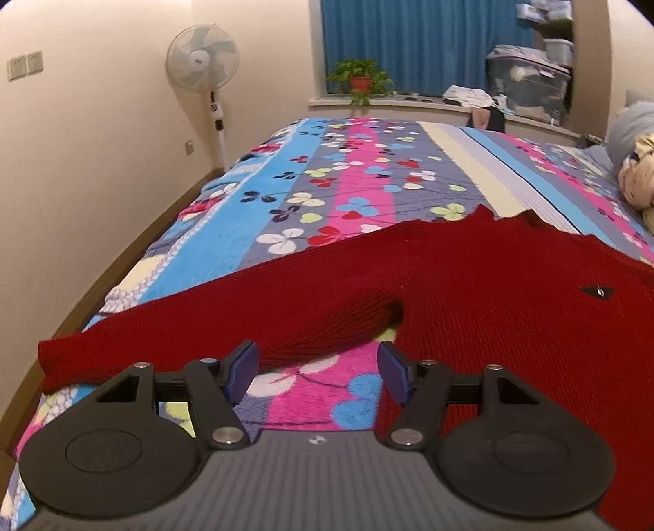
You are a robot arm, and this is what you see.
pixel <131, 52> camera range: 100.8 cm
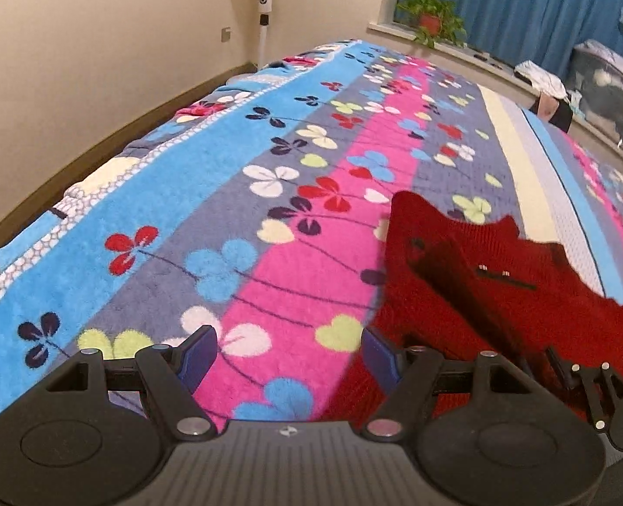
pixel <107, 87> camera range: 101.3 cm
